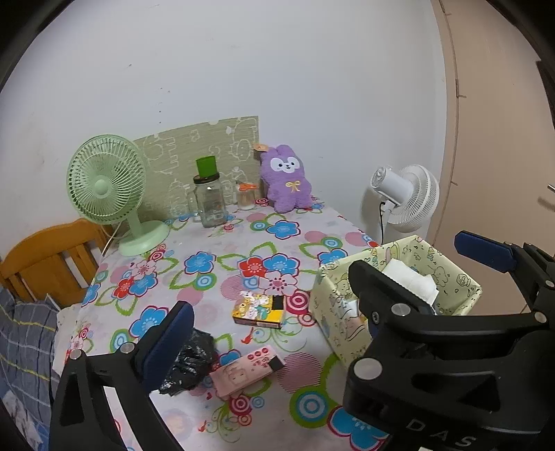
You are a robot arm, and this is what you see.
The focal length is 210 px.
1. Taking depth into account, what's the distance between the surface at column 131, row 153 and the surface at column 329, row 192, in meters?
0.694
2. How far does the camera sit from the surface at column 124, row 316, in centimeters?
30.6
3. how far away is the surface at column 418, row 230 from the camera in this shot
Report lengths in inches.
45.2
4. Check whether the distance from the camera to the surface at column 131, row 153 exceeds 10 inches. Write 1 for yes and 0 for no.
1
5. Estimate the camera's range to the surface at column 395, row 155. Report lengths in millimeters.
831
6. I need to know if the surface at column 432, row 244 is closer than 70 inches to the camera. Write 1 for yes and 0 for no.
1
